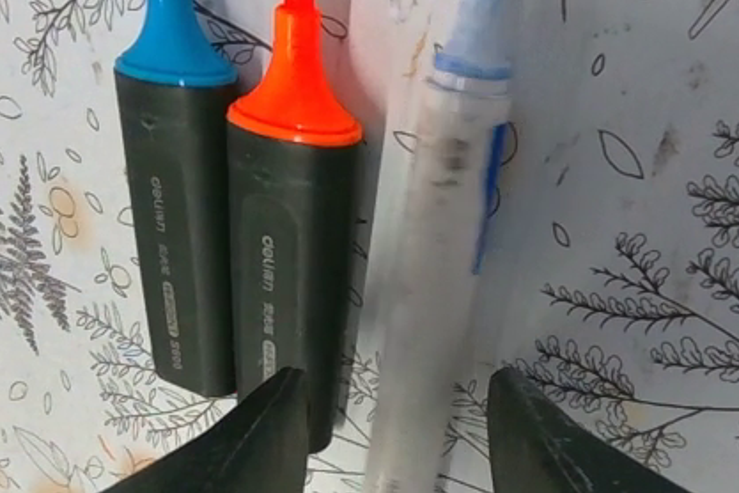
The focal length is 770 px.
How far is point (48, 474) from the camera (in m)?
0.247
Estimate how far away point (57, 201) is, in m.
0.195
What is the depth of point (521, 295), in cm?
14.3
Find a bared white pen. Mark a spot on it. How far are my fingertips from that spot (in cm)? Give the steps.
Where the fingertips would meet: at (396, 383), depth ≈ 14.9 cm
Bared white pen: at (435, 245), depth ≈ 13.8 cm
Ahead = object depth - fingertip depth = 13.8 - 14.9 = -1.1 cm
Right of the fingertips ≈ 0.7 cm
Down from the fingertips ≈ -2.6 cm
Distance = sqrt(ahead^2 + right^2 + down^2) = sqrt((-1.1)^2 + 0.7^2 + (-2.6)^2) = 2.9 cm
